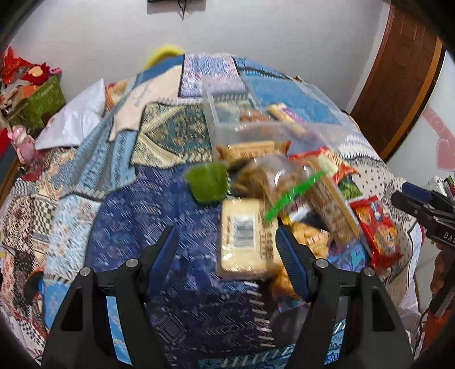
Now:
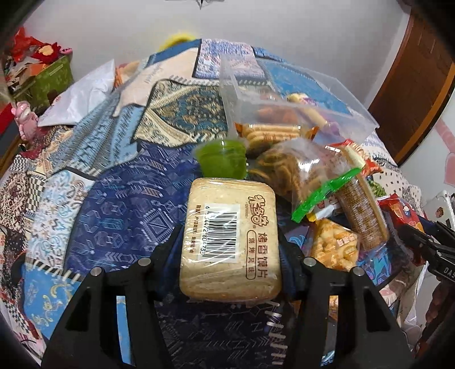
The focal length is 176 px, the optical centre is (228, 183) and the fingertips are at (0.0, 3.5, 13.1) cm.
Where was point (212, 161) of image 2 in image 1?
[199, 181]
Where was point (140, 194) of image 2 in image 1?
[142, 212]
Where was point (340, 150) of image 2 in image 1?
[309, 159]
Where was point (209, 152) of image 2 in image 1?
[196, 174]
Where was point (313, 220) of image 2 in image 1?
[287, 222]
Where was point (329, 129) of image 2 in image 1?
[307, 137]
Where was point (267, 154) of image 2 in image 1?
[243, 170]
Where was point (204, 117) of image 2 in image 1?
[191, 138]
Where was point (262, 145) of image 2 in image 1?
[241, 161]
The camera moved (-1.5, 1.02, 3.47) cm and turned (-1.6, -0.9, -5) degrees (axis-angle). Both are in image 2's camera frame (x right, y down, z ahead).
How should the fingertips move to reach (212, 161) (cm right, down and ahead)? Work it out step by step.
Same point in image 1: (199, 181)
Lens distortion: small
Corrected for the turn = (199, 181) rotated by (1.6, 0.9, 5) degrees = (202, 174)
Parallax in y = 174 - 161 = 13 px
Pixels from centre = 174 - 183 = -9 px
Depth = (focal length * move down - pixels from centre * move ahead) / parallax = (176 * 1.02 - (-9) * 3.47) / 13 = (179.52 - (-31.23)) / 13 = 210.75 / 13 = 16.2 cm
Right of the camera = (x - centre x) * depth / focal length = (212 - 228) * 16.2 / 176 = -1.5 cm
Down from the camera = (y - centre y) * depth / focal length = (161 - 183) * 16.2 / 176 = -2.0 cm
Offset = (right, down, depth) - fingertips = (-1.5, -2.0, 16.2) - (0.0, 3.5, 13.1) = (-1.5, -5.5, 3.1) cm
Would the fingertips close on that exact spot? no
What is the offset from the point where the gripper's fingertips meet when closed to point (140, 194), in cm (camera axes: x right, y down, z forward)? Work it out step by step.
Same point in image 1: (142, 212)
Lens distortion: small
Corrected for the turn = (142, 212) rotated by (1.6, 0.9, 5) degrees = (144, 199)
Parallax in y = 199 - 194 = 5 px, too small to triangulate
Depth by eye: about 16.2 cm
Right of the camera: about -8.9 cm
Down from the camera: about 1.1 cm
Offset = (right, down, depth) - fingertips = (-8.9, 1.1, 16.2) - (0.0, 3.5, 13.1) = (-8.9, -2.4, 3.1) cm
Would the fingertips close on that exact spot? no
